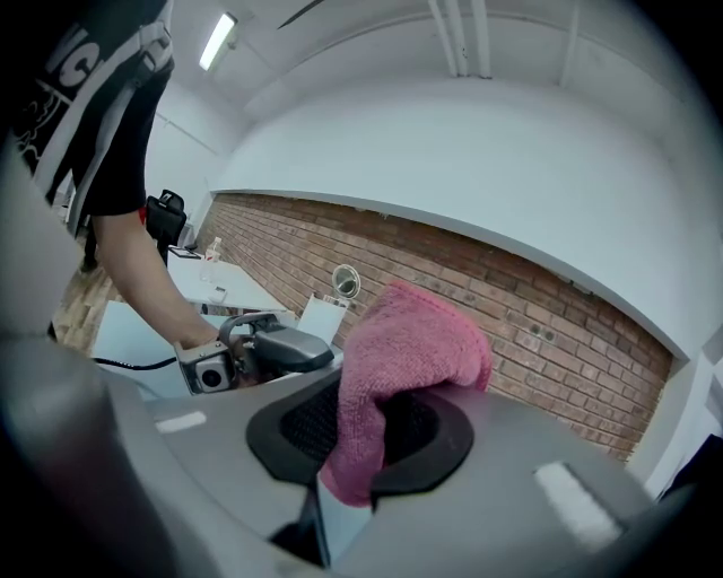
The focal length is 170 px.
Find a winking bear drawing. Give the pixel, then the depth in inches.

Not in frame.

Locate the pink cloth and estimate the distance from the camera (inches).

(412, 351), 2.9 inches

